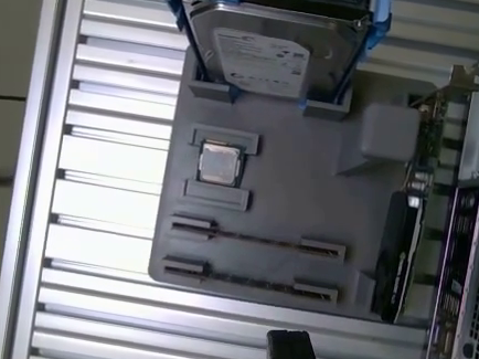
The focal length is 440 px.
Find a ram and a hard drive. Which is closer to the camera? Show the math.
Ram: pixel (254, 238), depth: about 36.8 cm
Hard drive: pixel (275, 44), depth: about 25.8 cm
Compare the depths: 25.8 < 36.8
Answer: hard drive
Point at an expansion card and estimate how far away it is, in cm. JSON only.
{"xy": [395, 255], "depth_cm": 30.0}
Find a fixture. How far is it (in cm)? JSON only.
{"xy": [347, 207], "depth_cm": 36.7}
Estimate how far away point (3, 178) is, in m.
1.14
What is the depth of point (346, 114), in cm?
33.6
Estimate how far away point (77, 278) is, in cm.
38.0
